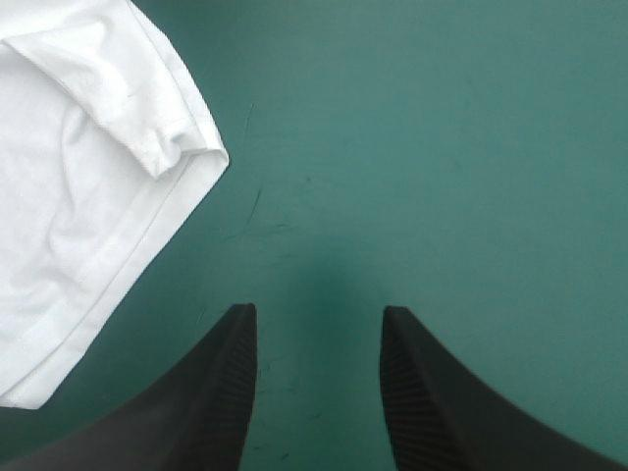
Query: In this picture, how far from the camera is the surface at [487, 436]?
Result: About 68 mm.
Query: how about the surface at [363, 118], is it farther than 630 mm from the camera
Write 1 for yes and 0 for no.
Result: 0
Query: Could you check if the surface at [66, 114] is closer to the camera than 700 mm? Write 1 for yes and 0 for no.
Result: 1
